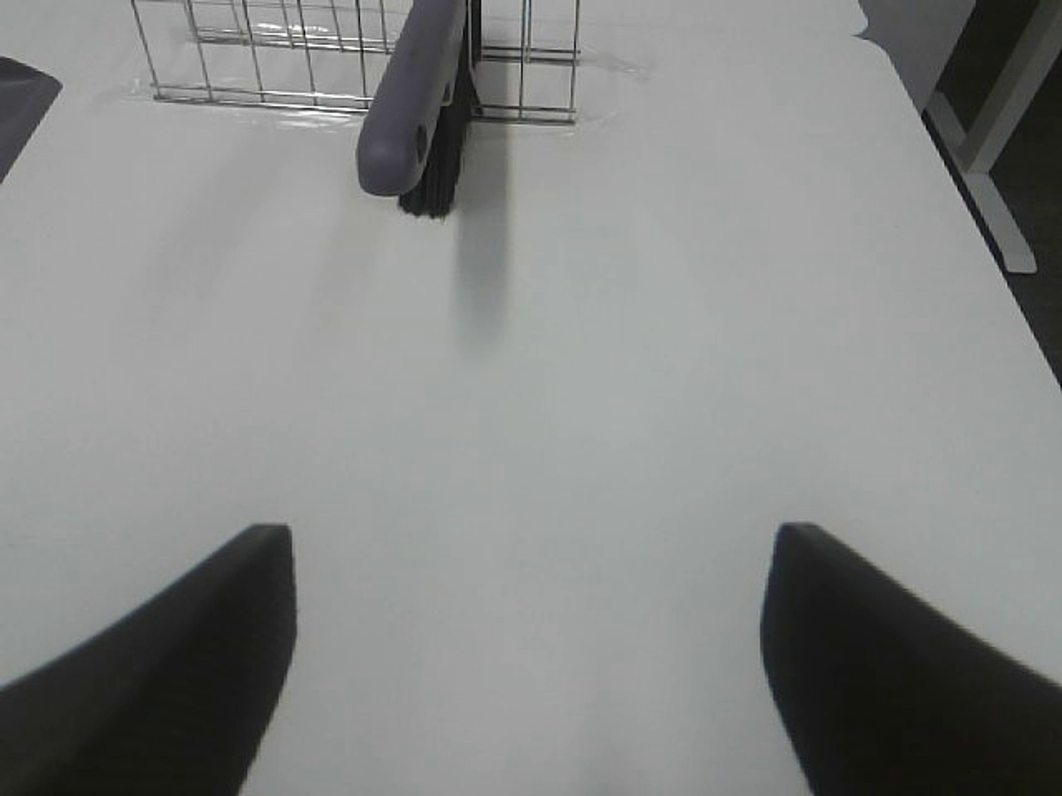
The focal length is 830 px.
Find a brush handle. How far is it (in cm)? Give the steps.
Position in the image: (415, 90)
Endpoints: (381, 84), (440, 105)
Apparent size = sqrt((440 - 381)^2 + (105 - 84)^2) = 63 px
Real size ≈ 2.9 cm
Depth = focal length * real size / apparent size = 830 * 2.9 / 63 = 38.2 cm
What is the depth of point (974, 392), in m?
0.449
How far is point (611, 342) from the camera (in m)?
0.461
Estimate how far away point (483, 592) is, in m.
0.361
